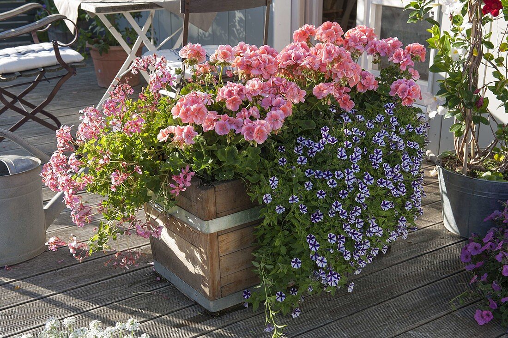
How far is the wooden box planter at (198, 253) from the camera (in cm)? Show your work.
Edge pixels: (213, 182), (213, 311)
True span ≈ 32.3 cm
Span in pixels = 311 - 182 = 129 px
Focal length ≈ 1220 px
Depth = focal length × true span / span in pixels = 1220 × 32.3 / 129 = 305.5 cm
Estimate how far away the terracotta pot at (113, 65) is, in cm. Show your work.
Edge pixels: (88, 45), (138, 83)
True span ≈ 31.6 cm
Span in pixels = √((138 - 88)² + (83 - 45)²) = 63 px
Depth = focal length × true span / span in pixels = 1220 × 31.6 / 63 = 611.9 cm
